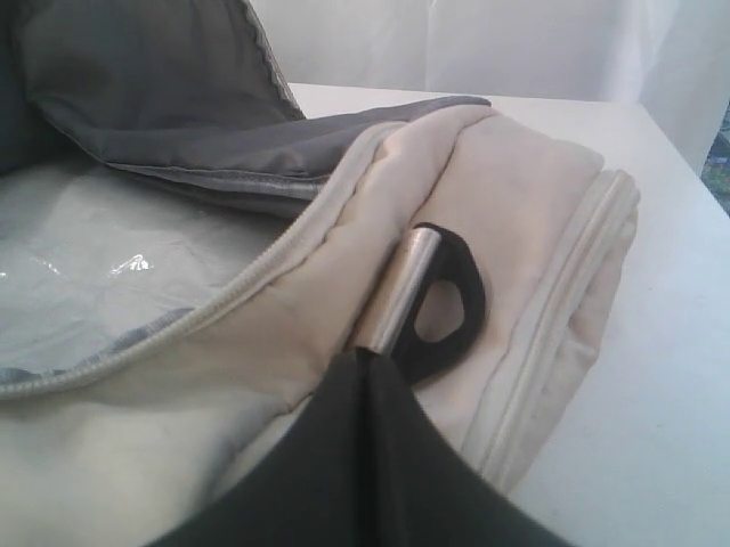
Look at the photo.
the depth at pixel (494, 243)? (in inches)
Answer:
7.0 in
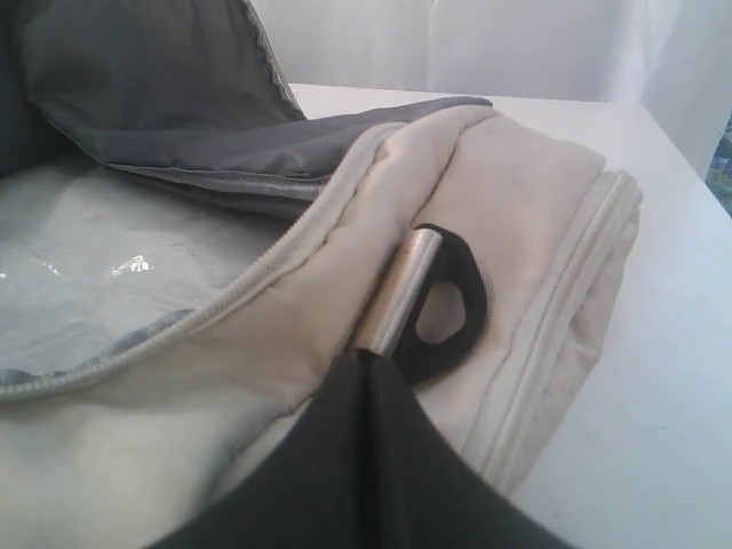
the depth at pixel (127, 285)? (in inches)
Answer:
11.3 in
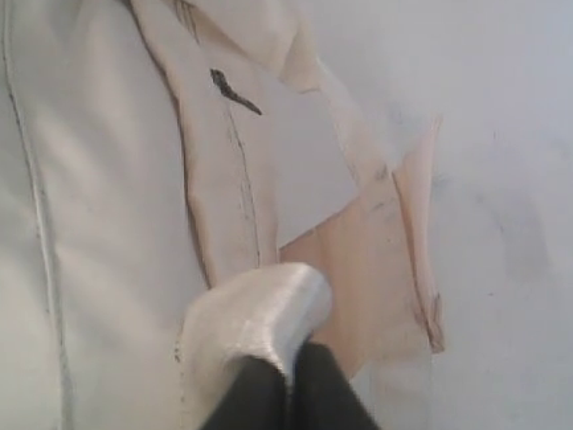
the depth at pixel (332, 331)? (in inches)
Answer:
14.9 in
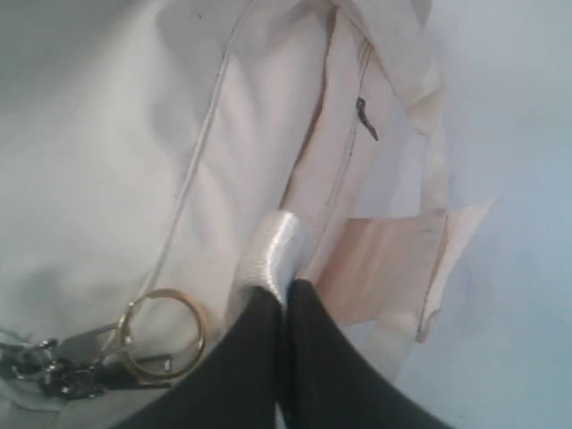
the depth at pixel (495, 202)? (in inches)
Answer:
16.4 in
